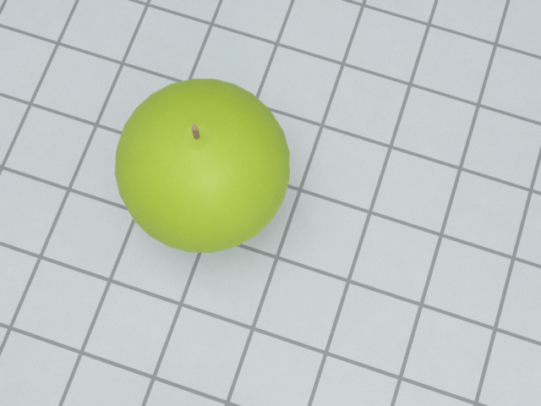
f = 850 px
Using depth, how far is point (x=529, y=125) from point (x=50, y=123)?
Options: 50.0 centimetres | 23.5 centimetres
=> 23.5 centimetres
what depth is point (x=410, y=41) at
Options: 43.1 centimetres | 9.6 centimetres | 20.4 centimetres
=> 43.1 centimetres
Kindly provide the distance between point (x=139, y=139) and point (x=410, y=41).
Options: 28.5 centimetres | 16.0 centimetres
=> 16.0 centimetres
